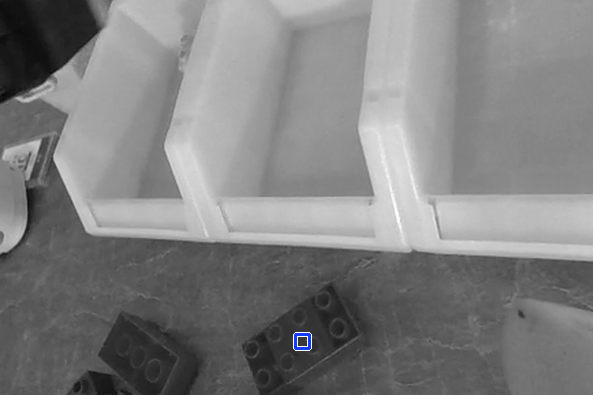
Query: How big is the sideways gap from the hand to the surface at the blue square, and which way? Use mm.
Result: Right: 35 mm.
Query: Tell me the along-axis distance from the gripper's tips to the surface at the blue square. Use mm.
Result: 127 mm.
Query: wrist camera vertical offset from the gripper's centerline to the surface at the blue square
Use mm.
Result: Down: 145 mm.
